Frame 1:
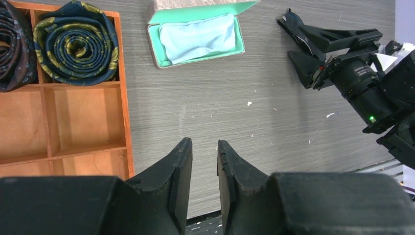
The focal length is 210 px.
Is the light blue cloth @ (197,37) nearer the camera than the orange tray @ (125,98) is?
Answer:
no
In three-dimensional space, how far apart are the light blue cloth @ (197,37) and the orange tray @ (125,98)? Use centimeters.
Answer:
16.1cm
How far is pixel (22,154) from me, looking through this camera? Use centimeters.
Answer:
26.2cm
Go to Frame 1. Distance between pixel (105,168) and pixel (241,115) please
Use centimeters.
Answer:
24.3cm
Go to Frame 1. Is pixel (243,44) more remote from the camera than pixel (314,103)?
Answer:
no
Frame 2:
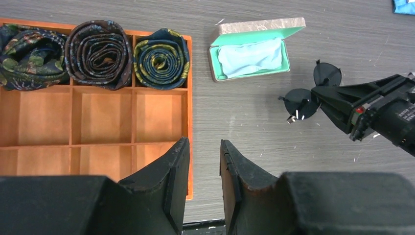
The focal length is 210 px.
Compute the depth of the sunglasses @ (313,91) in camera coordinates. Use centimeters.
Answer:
36.4cm
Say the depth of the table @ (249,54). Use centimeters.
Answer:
40.3cm
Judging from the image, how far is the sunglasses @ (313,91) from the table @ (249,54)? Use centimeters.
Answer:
13.4cm
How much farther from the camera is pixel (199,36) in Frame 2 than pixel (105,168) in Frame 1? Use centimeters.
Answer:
9.3cm
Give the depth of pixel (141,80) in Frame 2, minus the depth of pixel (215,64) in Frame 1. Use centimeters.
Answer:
-6.4cm
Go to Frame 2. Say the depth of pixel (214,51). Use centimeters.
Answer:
39.3cm
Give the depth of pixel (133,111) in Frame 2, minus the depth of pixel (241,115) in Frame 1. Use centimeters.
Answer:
-6.3cm
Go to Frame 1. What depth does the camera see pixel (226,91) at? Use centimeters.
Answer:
38.3cm
